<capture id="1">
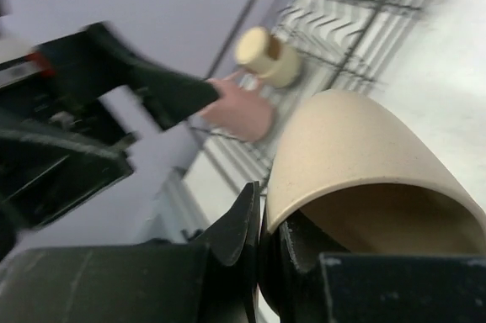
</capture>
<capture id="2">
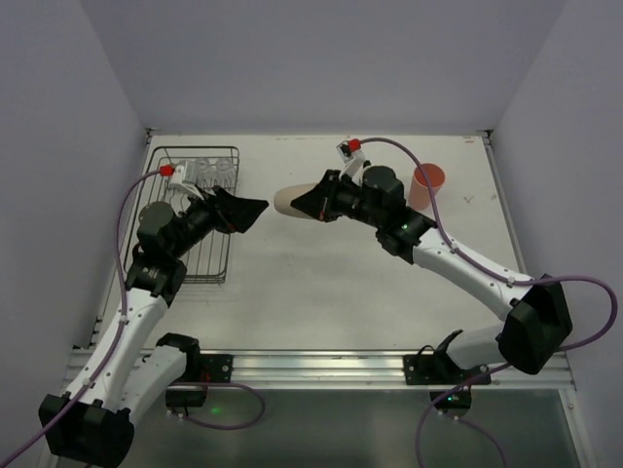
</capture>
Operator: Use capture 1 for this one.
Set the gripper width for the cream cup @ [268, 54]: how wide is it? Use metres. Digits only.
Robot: 0.071
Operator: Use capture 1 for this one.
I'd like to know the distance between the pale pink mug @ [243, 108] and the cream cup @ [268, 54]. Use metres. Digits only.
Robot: 0.090
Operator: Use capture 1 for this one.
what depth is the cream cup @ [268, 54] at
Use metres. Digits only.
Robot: 0.493
